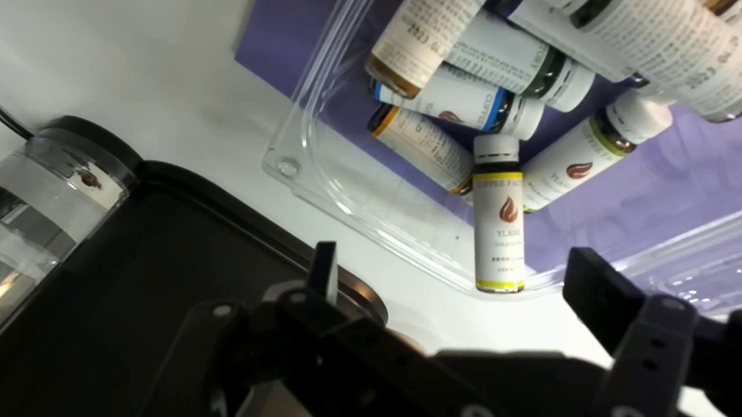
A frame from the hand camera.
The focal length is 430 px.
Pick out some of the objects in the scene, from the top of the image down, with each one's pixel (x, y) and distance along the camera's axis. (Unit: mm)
1. small white labeled bottle: [541, 20]; 151 mm
2. small white labeled bottle: [421, 34]; 146 mm
3. small white labeled bottle: [500, 53]; 167 mm
4. small white labeled bottle: [690, 54]; 133 mm
5. small white labeled bottle: [453, 94]; 187 mm
6. small white labeled bottle: [615, 131]; 182 mm
7. small white labeled bottle: [410, 134]; 213 mm
8. small white labeled bottle: [497, 176]; 206 mm
9. purple sheet: [688, 177]; 210 mm
10. clear plastic bin: [668, 216]; 231 mm
11. black tray: [93, 338]; 292 mm

